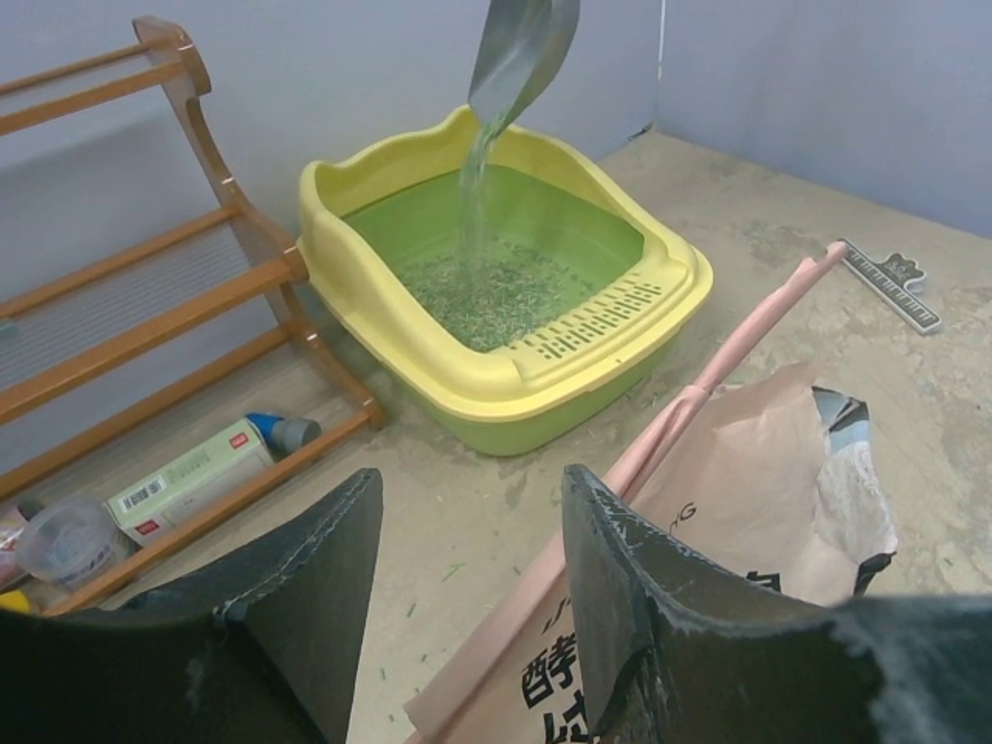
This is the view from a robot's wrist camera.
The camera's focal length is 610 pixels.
(1) To put the grey metal scoop at (529, 34) where the box at (174, 495) is, should it go right or left in the photo?
Solution: Left
(2) To get to the box at (174, 495), what vertical direction in the photo does the grey metal scoop at (529, 34) need to move in?
Solution: Down
